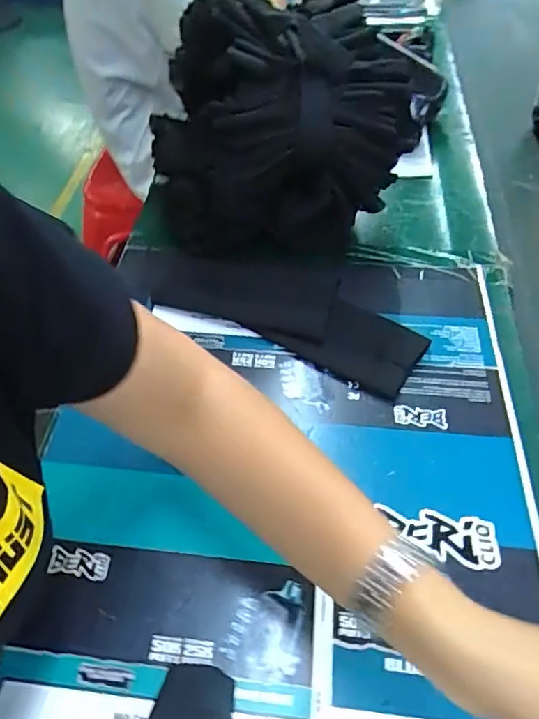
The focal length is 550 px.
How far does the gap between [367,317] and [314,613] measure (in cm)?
26.7

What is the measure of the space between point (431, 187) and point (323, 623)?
51.1 cm

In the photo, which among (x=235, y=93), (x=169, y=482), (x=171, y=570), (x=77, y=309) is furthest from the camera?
(x=235, y=93)

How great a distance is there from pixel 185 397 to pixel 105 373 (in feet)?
0.19

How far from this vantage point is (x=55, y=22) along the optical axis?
231.9cm

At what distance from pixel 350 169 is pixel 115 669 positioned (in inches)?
17.31

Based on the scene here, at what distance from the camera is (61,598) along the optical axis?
35.9cm

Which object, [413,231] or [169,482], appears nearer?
[169,482]

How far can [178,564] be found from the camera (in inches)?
14.91

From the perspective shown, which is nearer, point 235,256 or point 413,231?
point 235,256

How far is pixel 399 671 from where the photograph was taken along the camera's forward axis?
337 millimetres

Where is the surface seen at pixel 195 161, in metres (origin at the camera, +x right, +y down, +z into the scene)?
(-0.073, -0.190, 0.540)

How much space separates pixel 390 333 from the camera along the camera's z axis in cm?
50.8

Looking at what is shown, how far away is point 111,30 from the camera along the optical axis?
2.793 feet

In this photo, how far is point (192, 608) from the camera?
1.173ft

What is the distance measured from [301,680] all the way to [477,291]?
0.39 m

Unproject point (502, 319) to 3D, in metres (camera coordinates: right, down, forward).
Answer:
(0.215, -0.036, 0.531)

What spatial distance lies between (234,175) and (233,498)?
0.29 metres

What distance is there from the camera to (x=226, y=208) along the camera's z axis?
0.53 metres

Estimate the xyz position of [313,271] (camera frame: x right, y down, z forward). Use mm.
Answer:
(40, -83, 534)

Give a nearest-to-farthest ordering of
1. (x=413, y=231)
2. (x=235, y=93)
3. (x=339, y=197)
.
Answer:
(x=235, y=93), (x=339, y=197), (x=413, y=231)

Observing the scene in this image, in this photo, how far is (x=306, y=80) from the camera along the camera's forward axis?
476mm

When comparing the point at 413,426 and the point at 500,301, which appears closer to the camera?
the point at 413,426
